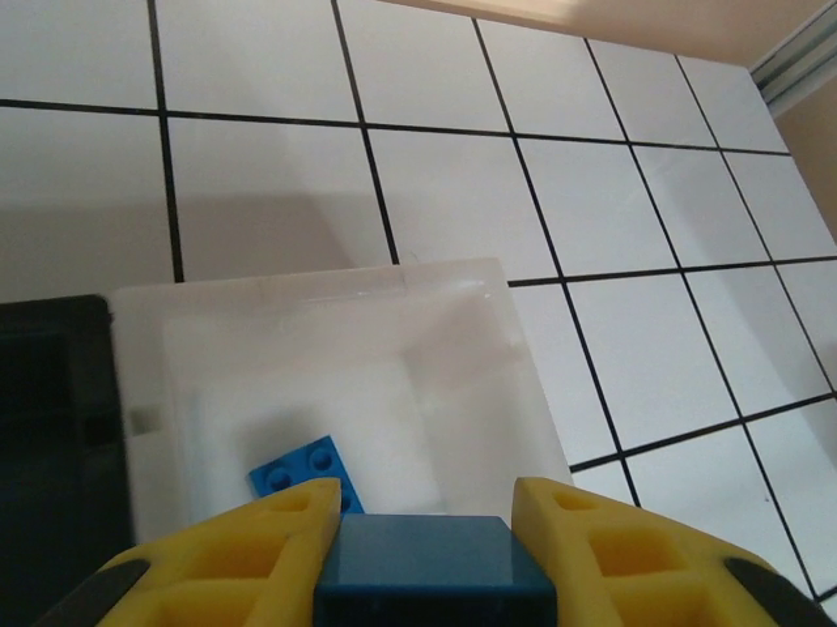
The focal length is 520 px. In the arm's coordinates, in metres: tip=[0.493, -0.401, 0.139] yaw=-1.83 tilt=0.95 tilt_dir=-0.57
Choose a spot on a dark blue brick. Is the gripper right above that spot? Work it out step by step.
Dark blue brick: at (432, 575)
Where the gripper would land: (423, 504)
Offset right in the image ≈ -0.007 m
Offset up in the image ≈ -0.011 m
Image right, in the arm's axes = (cos(yaw), sin(yaw)) = (cos(-1.83), sin(-1.83)) = (-0.256, -0.967)
Image up, in the arm's axes = (-sin(yaw), cos(yaw)) = (0.967, -0.256)
Move = offset right × image right + offset up × image up = -0.007 × (-0.256, -0.967) + (-0.011) × (0.967, -0.256) = (-0.009, 0.010) m
Target = tip + move = (0.493, -0.401) + (-0.009, 0.010) = (0.484, -0.391) m
Length of the move = √((-0.009)² + 0.010²) = 0.013 m
Lined up (within 0.02 m)? 0.013 < 0.02, so yes
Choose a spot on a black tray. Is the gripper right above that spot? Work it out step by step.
Black tray: at (52, 431)
Where the gripper would land: (423, 504)
Offset right in the image ≈ -0.082 m
Offset up in the image ≈ 0.025 m
Image right, in the arm's axes = (cos(yaw), sin(yaw)) = (cos(-1.83), sin(-1.83)) = (-0.256, -0.967)
Image up, in the arm's axes = (-sin(yaw), cos(yaw)) = (0.967, -0.256)
Move = offset right × image right + offset up × image up = -0.082 × (-0.256, -0.967) + 0.025 × (0.967, -0.256) = (0.045, 0.073) m
Target = tip + move = (0.493, -0.401) + (0.045, 0.073) = (0.538, -0.328) m
Length of the move = √(0.045² + 0.073²) = 0.086 m
Lined up (within 0.02 m)? 0.086 ≥ 0.02, so no
